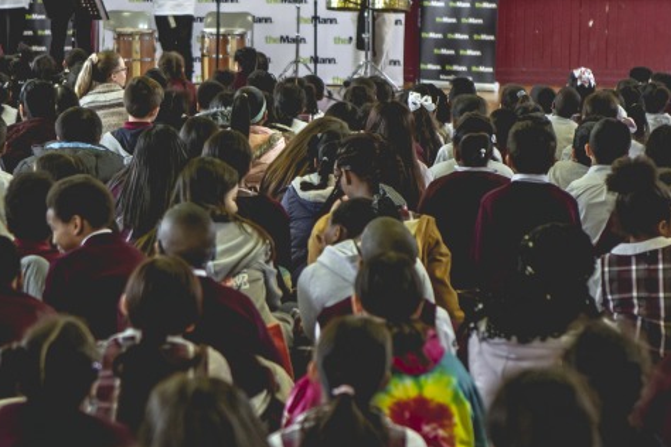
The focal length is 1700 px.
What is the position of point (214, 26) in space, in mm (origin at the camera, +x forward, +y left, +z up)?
(15841, 1132, 1848)

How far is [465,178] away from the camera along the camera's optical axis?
6.11 meters

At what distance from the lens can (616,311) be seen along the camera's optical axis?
4894 millimetres

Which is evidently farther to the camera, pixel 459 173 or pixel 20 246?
pixel 459 173

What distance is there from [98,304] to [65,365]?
1.36 m

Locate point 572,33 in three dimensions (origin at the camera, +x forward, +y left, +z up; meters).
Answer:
(15.92, -2.20, 1.77)

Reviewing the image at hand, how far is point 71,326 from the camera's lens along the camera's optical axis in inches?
122

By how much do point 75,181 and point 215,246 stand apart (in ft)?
1.49

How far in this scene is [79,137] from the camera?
21.6 feet

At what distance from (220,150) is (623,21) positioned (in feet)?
34.9

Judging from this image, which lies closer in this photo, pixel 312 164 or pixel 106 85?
pixel 312 164

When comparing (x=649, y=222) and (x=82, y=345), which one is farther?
(x=649, y=222)

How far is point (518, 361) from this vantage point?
407 cm

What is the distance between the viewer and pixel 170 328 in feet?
11.5

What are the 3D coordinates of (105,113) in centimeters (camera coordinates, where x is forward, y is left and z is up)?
(827, 113, 54)

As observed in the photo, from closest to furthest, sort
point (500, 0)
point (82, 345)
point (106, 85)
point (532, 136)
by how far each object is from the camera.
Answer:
point (82, 345)
point (532, 136)
point (106, 85)
point (500, 0)

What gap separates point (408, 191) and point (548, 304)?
230 cm

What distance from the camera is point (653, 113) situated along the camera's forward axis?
874cm

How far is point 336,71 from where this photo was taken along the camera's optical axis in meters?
16.2

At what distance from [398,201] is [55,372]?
2.47 meters

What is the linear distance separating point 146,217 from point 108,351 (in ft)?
5.76

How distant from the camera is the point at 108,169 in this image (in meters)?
6.52

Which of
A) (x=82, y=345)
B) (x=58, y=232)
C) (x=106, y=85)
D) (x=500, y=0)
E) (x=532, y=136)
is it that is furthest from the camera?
(x=500, y=0)
